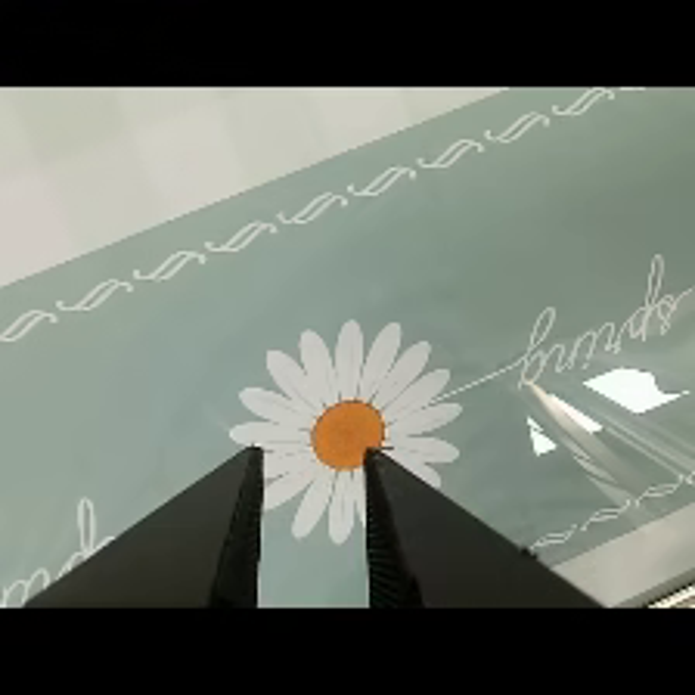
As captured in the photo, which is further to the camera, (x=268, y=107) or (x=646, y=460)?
(x=646, y=460)

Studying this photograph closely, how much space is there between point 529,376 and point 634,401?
6.8 cm

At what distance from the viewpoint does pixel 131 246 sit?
31.8 cm

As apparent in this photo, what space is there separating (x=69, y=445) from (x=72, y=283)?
0.074 meters

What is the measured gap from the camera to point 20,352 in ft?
1.049

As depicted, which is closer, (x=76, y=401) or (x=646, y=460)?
(x=76, y=401)

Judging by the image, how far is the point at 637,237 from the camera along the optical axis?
1.237 feet

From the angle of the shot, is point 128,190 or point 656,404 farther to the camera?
point 656,404

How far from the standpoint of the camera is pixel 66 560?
35.3 centimetres

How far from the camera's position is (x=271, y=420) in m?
0.358

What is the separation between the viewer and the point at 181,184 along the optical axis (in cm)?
31.6

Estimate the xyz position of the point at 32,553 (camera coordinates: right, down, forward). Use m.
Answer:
(-0.136, 0.091, 0.348)

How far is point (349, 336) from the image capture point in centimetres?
35.4

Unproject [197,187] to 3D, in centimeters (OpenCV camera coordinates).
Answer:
(-5.4, -7.3, 31.8)

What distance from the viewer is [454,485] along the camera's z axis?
39.5 cm

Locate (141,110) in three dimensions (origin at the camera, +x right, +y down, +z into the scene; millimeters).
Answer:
(-75, -102, 305)

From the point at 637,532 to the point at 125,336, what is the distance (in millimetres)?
311

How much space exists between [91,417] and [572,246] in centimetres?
24.4

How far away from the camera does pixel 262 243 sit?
33.1 centimetres

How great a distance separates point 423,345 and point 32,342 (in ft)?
0.590

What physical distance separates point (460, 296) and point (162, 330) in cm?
14.3
